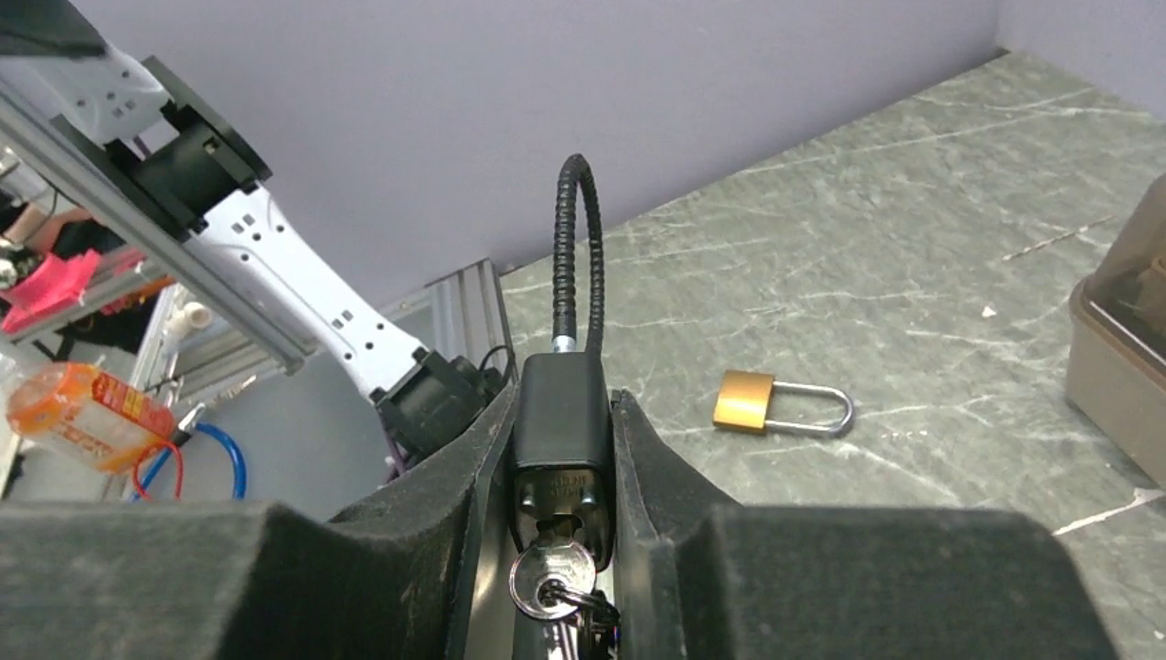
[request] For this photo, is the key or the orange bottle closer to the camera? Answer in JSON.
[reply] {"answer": "key"}
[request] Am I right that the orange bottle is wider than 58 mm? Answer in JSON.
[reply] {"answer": true}
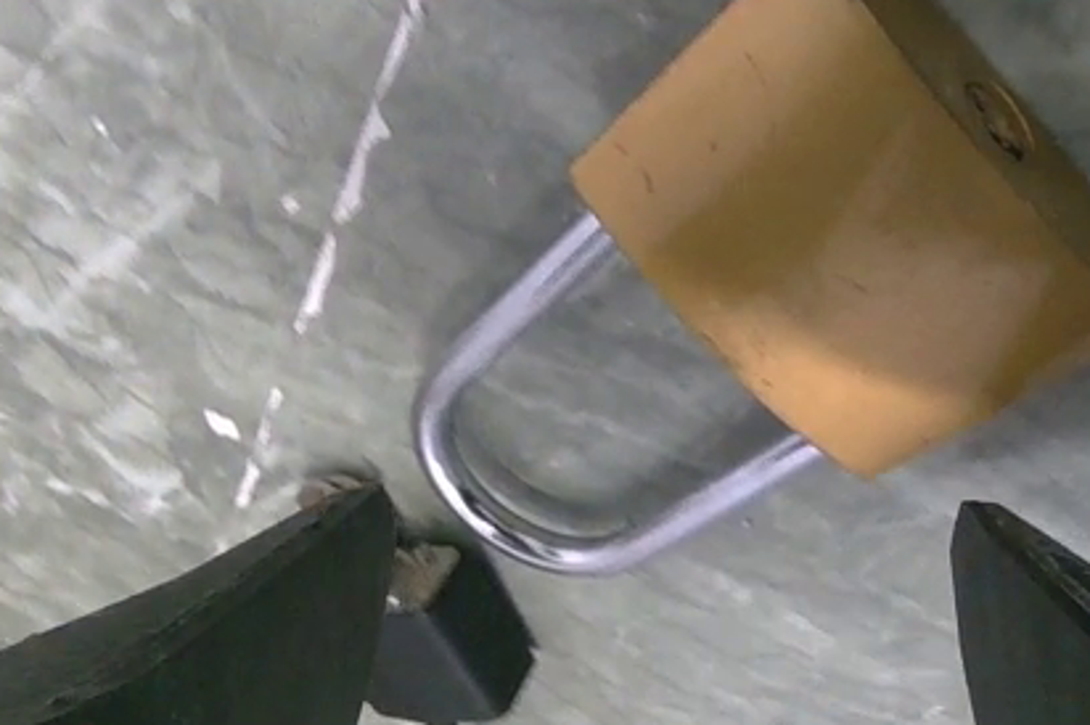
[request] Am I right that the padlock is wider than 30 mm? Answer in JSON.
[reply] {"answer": true}
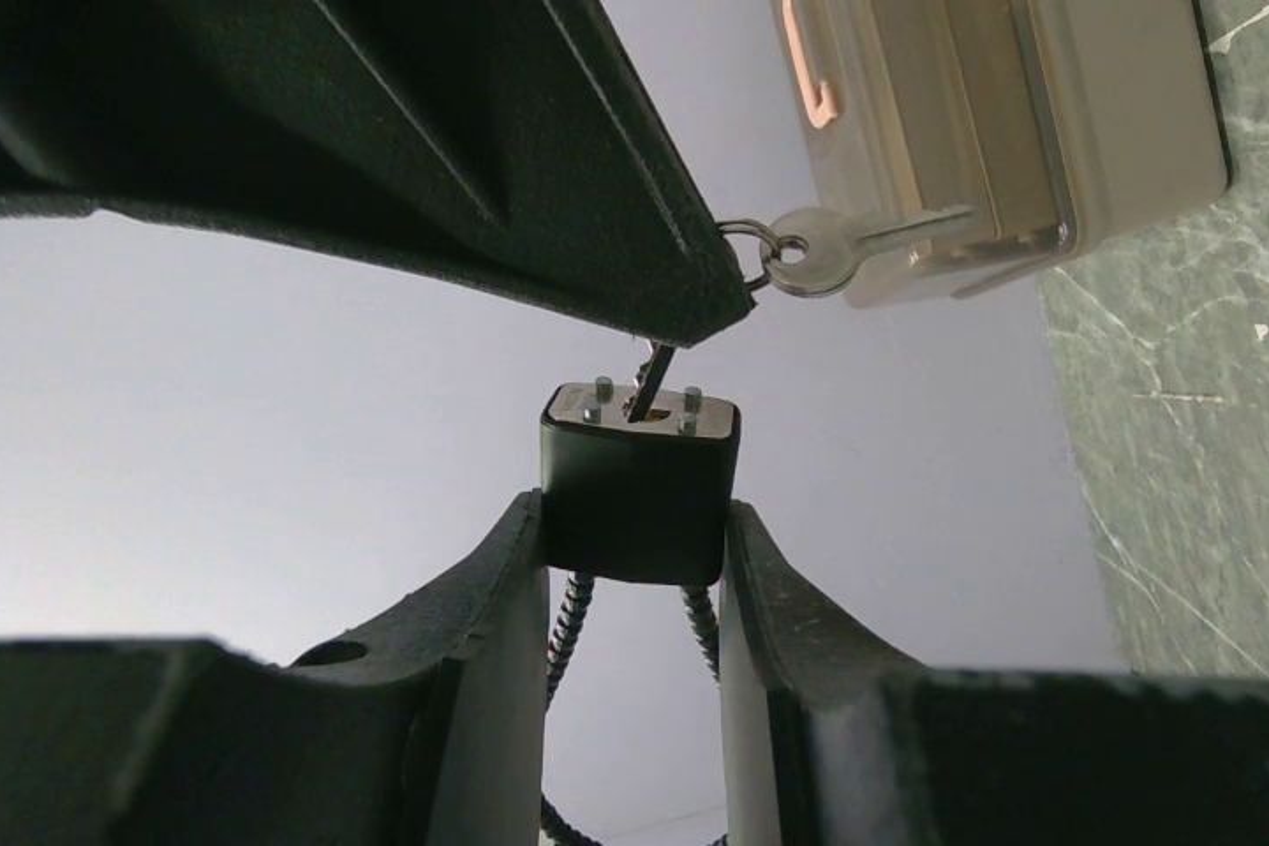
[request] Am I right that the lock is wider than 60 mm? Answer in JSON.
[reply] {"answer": false}
